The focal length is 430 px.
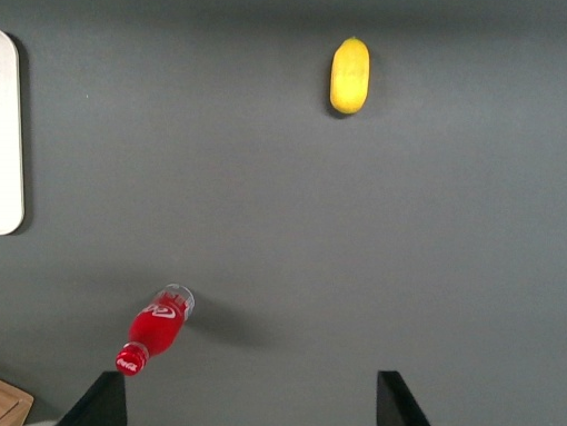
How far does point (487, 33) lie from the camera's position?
56.9 cm

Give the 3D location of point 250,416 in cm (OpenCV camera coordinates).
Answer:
(-5.0, 30.9, 63.3)

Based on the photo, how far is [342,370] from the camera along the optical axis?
2.053 ft

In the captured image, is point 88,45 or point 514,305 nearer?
point 88,45

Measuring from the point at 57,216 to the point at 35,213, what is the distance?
31mm

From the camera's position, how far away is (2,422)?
0.556m

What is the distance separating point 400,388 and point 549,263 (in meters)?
0.601

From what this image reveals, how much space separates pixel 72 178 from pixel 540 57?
2.118ft

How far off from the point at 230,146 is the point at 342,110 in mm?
154

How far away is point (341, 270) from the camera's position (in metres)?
0.606

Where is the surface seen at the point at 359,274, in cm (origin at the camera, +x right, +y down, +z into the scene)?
(10.8, 8.7, 60.7)

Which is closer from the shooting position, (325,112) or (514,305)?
(325,112)

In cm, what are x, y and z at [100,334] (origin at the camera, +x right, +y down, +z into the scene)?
(-26.9, 17.8, 61.3)

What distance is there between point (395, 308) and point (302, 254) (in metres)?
0.156

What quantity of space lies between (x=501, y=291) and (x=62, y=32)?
2.284ft

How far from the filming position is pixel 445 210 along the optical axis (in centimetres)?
59.7

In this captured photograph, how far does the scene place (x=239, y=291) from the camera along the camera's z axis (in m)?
0.607

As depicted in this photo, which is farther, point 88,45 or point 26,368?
point 26,368

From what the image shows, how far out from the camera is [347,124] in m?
0.580

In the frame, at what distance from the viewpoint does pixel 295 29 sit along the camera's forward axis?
1.846ft

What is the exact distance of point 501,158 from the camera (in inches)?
23.23
